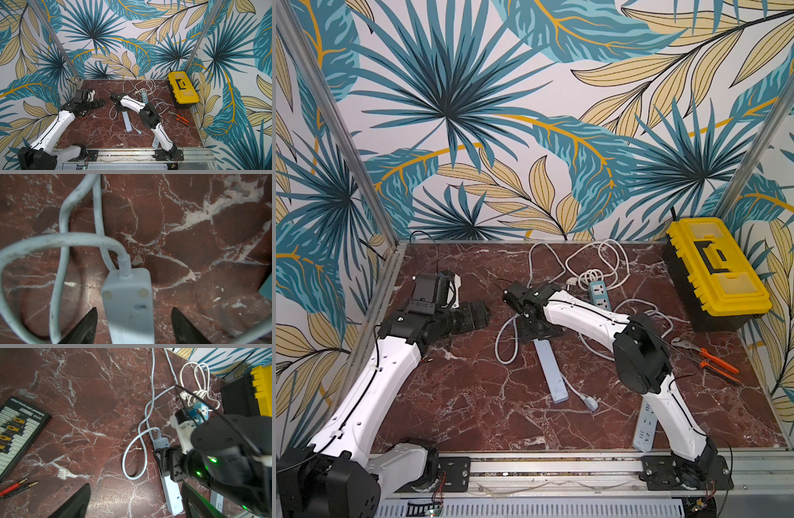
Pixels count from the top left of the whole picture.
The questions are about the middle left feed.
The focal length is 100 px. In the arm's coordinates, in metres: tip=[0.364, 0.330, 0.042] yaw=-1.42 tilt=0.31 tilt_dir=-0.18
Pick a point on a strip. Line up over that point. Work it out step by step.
Strip: pixel (129, 303)
Spot straight below the gripper: (134, 311)
Gap right in the image ≈ -0.006 m
Gap up in the image ≈ 0.016 m
Image right, in the arm's axes = (cos(yaw), sin(yaw)) = (cos(-1.42), sin(-1.42)) = (0.150, -0.989)
Image up, in the arm's axes = (-sin(yaw), cos(yaw)) = (0.989, 0.150)
Move = gap right × image right + gap up × image up = -0.006 × (0.150, -0.989) + 0.016 × (0.989, 0.150) = (0.015, 0.008) m
New position = tip + move = (0.364, 0.330) + (0.015, 0.008) = (0.379, 0.338) m
Distance to move = √(0.015² + 0.008²) = 0.017 m
Lined up before the move (within 0.02 m)? 0.017 < 0.02, so yes
